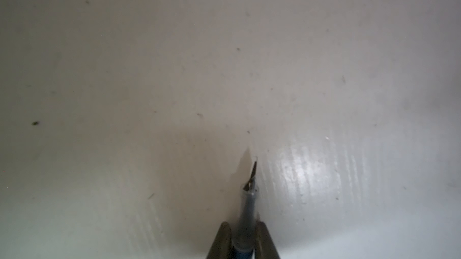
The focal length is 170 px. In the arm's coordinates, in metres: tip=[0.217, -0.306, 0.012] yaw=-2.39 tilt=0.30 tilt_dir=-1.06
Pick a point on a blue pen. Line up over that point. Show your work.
Blue pen: at (247, 202)
Going straight down, the gripper lands at: (242, 233)
Error right in the picture ~ 0.003 m
Error up in the picture ~ 0.015 m
Picture right, in the arm's axes = (cos(yaw), sin(yaw)) = (cos(-2.39), sin(-2.39)) = (-0.731, -0.683)
Picture up, in the arm's axes = (-sin(yaw), cos(yaw)) = (0.683, -0.731)
Move = error right * picture right + error up * picture up = 0.003 * (-0.731, -0.683) + 0.015 * (0.683, -0.731) = (0.008, -0.013) m
Target = tip + move = (0.217, -0.306) + (0.008, -0.013) = (0.225, -0.319) m
Length of the move = sqrt(0.008**2 + (-0.013)**2) = 0.015 m
Lined up before the move (within 0.02 m)? 0.015 < 0.02, so yes
